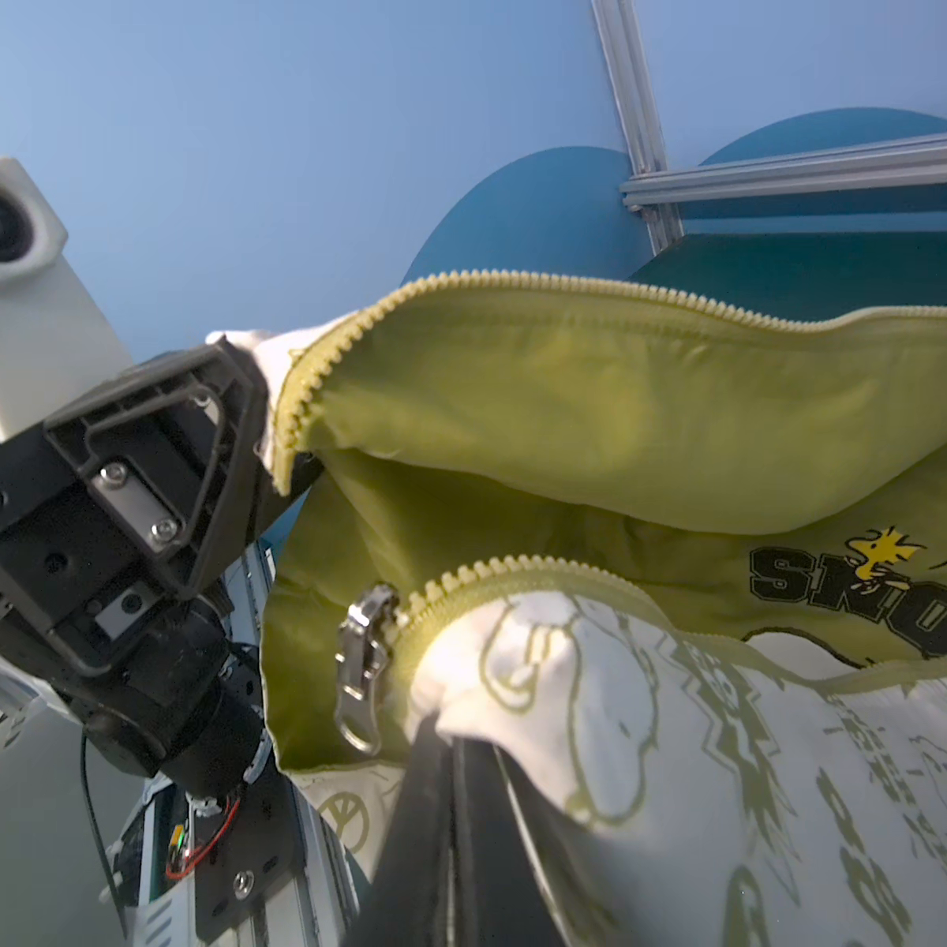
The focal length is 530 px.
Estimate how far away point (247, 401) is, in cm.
13.4
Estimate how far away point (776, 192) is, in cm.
59.6
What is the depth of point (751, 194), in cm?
62.3
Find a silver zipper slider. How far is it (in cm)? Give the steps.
Position in the image: (359, 679)
Edge pixels: (352, 746), (372, 585)
Apparent span = √((372 − 352)² + (746 − 585)²) = 162 px
True span ≈ 2.9 cm
Distance = focal length × true span / apparent span = 530 × 2.9 / 162 = 9.5 cm
